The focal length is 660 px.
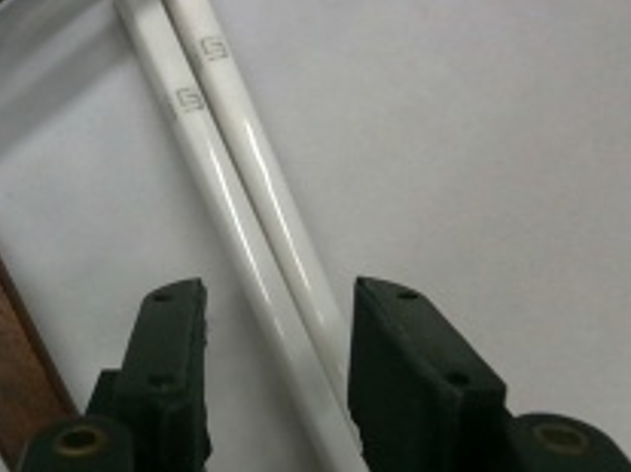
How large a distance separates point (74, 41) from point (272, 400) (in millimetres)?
82

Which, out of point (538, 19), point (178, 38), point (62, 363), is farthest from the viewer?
point (538, 19)

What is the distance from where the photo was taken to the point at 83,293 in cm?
12.2

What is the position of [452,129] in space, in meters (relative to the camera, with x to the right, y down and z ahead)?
(0.030, -0.023, 0.154)

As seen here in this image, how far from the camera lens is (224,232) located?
13.1 centimetres

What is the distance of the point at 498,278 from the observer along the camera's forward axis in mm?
150

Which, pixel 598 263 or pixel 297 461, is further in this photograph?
pixel 598 263

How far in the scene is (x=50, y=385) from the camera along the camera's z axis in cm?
10.7

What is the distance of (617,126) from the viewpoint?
0.168 m

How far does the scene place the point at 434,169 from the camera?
0.495 feet

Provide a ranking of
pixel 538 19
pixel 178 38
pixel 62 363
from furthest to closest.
pixel 538 19
pixel 178 38
pixel 62 363

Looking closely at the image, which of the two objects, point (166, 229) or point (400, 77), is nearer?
point (166, 229)

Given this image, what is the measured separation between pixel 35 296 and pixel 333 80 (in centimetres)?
7.8

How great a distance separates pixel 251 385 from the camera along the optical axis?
0.417 ft

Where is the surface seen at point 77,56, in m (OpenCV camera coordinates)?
(-0.048, -0.036, 0.131)

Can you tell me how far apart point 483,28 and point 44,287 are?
11.4 cm

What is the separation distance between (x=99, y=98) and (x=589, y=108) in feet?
0.370

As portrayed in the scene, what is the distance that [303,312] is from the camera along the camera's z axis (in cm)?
12.9

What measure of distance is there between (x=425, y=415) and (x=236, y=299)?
0.211 ft

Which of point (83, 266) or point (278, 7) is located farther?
point (278, 7)

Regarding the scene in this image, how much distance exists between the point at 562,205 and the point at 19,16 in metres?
0.124

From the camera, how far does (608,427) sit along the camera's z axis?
0.494 ft

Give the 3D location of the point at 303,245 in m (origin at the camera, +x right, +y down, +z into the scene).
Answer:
(-0.003, 0.002, 0.135)
